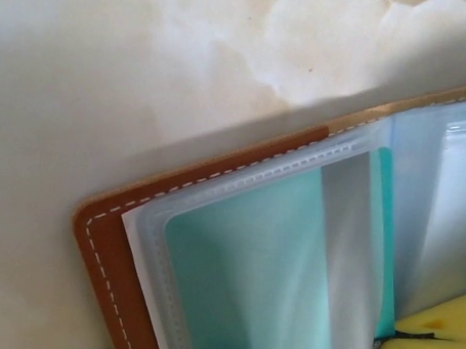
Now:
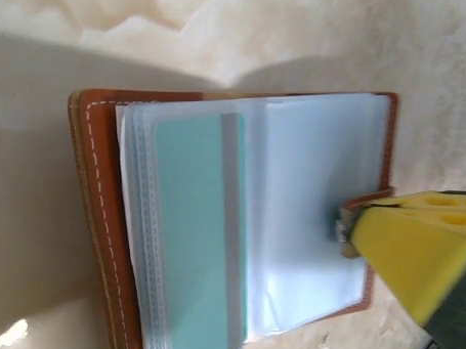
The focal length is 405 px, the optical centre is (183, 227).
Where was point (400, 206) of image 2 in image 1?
moved
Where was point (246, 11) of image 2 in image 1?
out of view
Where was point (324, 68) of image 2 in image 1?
out of view
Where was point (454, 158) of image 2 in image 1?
out of view
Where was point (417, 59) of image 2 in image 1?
out of view
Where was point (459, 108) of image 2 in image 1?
out of view
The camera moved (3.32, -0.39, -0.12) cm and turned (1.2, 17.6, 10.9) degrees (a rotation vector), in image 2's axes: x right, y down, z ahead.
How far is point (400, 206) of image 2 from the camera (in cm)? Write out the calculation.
In image 1: it moved, so can't triangulate
Estimated depth ~ 14.6 cm
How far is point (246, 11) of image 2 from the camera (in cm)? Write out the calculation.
In image 1: out of view, so can't triangulate
Estimated depth ~ 14.1 cm
